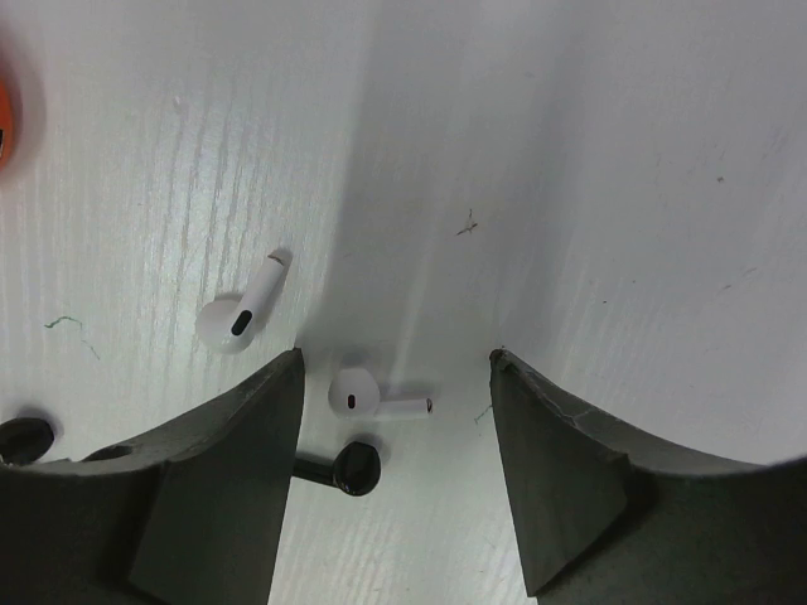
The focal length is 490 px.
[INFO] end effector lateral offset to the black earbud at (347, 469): left: 1.6 cm
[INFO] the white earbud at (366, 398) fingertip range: 1.5 cm
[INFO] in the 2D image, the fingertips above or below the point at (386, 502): above
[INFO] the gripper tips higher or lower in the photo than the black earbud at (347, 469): higher
